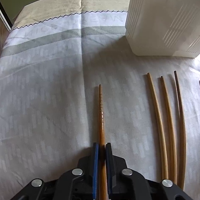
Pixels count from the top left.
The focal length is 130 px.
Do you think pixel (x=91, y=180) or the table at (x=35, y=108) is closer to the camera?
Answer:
Pixel (x=91, y=180)
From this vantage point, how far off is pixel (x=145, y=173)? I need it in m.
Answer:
0.116m
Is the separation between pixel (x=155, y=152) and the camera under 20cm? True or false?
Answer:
True
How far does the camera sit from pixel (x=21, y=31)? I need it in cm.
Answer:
18.6cm
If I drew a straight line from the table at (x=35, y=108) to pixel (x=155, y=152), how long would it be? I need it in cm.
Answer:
14.6cm
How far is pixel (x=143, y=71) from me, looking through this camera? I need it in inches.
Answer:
6.2in
